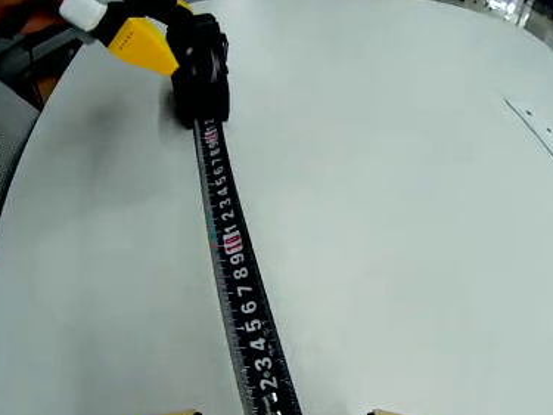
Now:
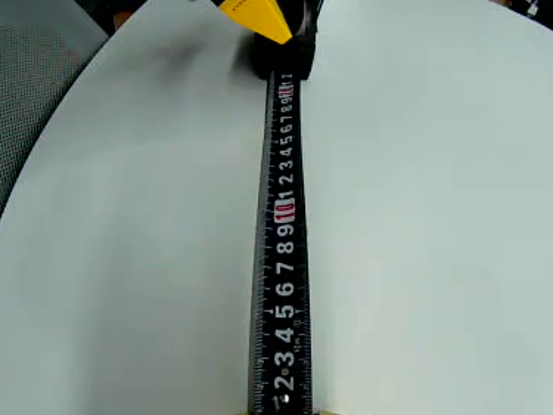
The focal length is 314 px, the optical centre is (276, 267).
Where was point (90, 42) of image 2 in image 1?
[24, 121]
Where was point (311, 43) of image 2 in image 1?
[224, 85]
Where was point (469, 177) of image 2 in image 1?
[392, 170]
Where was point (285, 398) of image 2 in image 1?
[273, 395]
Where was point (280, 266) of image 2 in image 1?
[240, 289]
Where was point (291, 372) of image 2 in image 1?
[272, 374]
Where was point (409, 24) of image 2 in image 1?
[313, 38]
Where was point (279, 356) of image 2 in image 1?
[258, 363]
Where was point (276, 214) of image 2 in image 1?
[226, 247]
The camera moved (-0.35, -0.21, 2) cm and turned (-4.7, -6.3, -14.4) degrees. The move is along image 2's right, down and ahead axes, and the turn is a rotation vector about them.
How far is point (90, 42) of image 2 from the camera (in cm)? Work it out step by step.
Match in image 1: (24, 121)
Lens distortion: too large to triangulate
Depth by eye ≈ 25.9 cm
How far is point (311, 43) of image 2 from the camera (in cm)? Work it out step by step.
Match in image 1: (224, 85)
Lens distortion: too large to triangulate
Depth by eye ≈ 17.4 cm
